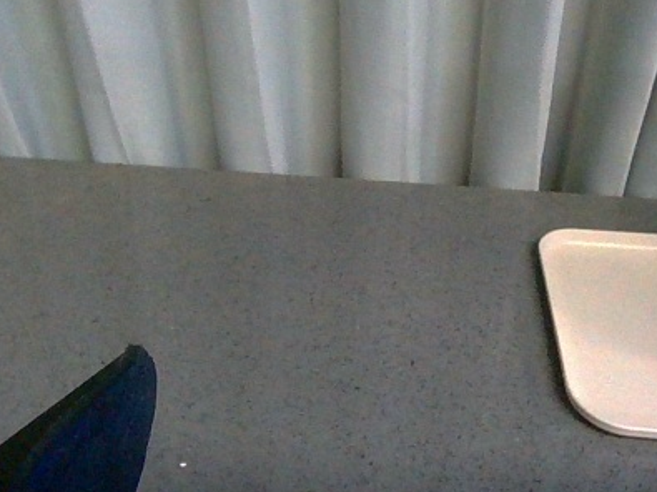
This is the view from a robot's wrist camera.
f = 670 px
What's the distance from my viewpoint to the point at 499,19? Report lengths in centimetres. Along the camera's viewing axis, the point at 499,19 is 58.4 cm out.
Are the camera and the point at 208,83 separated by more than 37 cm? yes
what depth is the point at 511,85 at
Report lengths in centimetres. From the viewpoint of this photo, the point at 511,85 is 61.1 cm away.
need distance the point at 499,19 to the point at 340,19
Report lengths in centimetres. From the point at 499,19 to the point at 340,19 it is 14.7 cm.
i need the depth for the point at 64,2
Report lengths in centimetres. From where the picture was taken, the point at 64,2 is about 61.8 cm away.
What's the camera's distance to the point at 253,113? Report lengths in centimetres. The point at 253,113 lies at roughly 67.2 cm from the camera.
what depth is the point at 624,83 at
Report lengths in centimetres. Measured from the camera, the point at 624,83 is 59.1 cm away.
